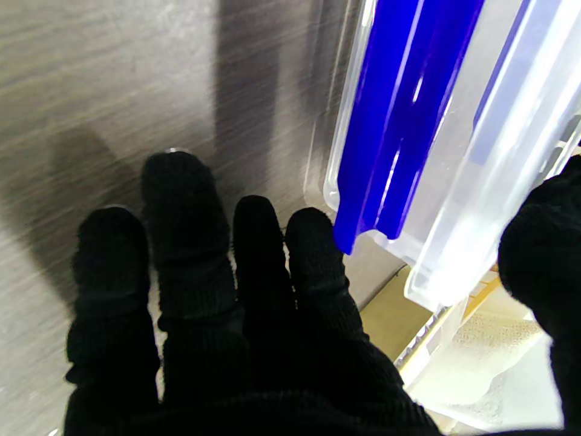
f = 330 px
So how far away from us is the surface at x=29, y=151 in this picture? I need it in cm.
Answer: I'd say 7.3 cm.
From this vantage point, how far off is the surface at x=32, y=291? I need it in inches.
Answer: I'd estimate 3.5 in.
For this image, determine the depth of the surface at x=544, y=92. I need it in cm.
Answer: It's about 10.2 cm away.
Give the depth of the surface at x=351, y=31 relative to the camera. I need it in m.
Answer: 0.133 m or so.
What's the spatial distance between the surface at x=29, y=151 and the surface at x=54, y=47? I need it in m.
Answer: I get 0.024 m.
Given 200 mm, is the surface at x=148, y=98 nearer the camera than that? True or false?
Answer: true
